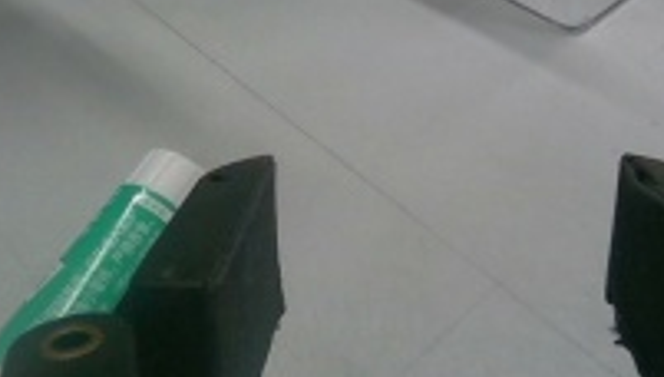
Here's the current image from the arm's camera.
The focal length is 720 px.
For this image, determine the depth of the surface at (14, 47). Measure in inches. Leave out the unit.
11.4
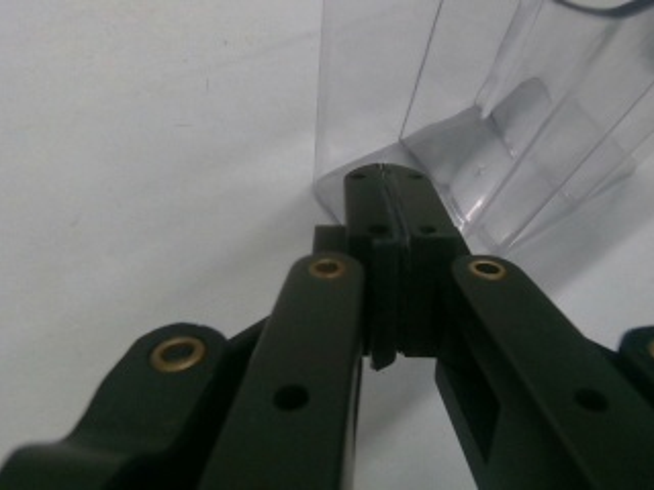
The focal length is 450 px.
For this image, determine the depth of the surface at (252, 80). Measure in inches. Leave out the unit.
7.2
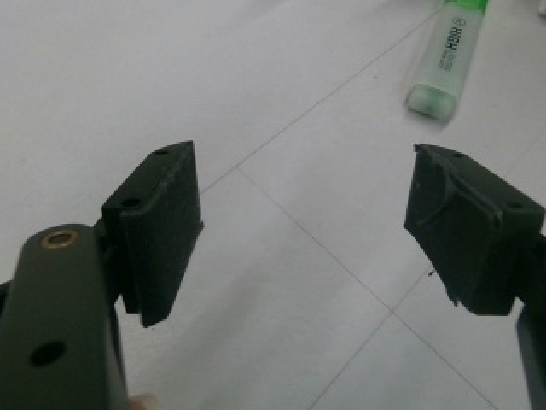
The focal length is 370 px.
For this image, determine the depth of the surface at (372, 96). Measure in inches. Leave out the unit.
7.7
